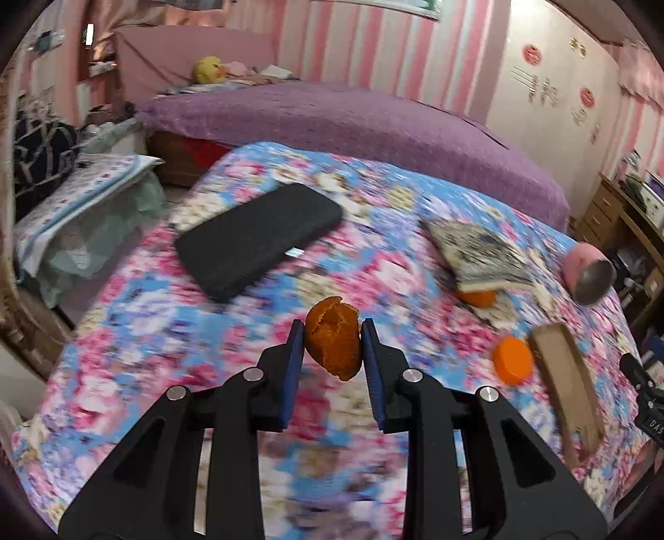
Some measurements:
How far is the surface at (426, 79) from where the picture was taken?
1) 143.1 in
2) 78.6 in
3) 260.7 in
2) 78.6 in
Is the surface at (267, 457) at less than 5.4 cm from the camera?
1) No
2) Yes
1) No
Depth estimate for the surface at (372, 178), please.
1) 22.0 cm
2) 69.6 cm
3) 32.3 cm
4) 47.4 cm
3) 32.3 cm
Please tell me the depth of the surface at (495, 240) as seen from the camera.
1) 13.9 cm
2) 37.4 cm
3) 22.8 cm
3) 22.8 cm
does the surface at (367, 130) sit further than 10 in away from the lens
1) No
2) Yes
2) Yes
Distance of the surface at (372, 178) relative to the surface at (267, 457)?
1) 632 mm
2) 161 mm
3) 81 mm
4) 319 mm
4) 319 mm
